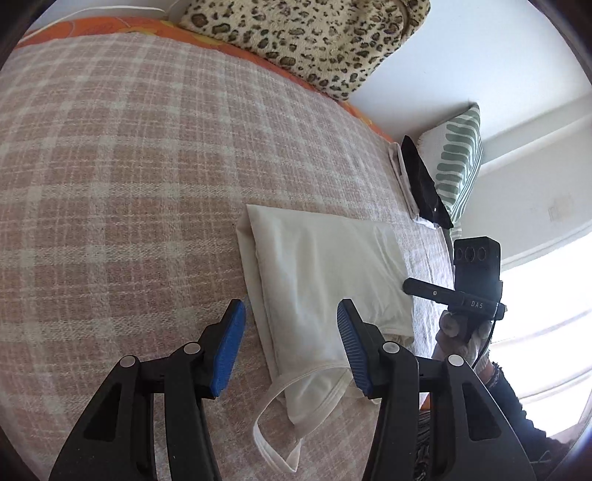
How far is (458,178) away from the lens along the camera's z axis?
0.679m

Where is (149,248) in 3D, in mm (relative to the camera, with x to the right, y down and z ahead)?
(-78, 2, 107)

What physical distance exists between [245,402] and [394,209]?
1.192ft

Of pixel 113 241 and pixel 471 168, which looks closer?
pixel 113 241

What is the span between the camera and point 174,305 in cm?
10.7

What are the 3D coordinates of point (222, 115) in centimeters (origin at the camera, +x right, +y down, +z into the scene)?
(-6.2, -11.5, 17.3)

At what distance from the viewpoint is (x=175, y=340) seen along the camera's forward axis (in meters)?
0.101

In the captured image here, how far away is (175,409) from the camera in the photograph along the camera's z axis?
0.150ft

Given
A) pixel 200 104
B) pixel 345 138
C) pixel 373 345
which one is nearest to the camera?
pixel 373 345

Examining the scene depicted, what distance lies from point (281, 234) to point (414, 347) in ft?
0.870

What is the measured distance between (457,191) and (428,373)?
910mm

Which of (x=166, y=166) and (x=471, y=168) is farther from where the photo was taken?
(x=471, y=168)

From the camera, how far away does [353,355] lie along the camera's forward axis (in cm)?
8.3

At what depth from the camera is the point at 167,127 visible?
5.27 inches

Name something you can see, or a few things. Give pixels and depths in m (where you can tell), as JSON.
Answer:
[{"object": "pink plaid bedcover", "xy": [122, 177], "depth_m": 0.105}, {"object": "leopard-print cushion", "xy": [307, 40]}, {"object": "green-striped pillow", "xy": [458, 163], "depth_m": 0.669}]

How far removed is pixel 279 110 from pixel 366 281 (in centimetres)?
21.1

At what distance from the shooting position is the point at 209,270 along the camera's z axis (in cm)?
12.7

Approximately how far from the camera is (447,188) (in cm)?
71.2
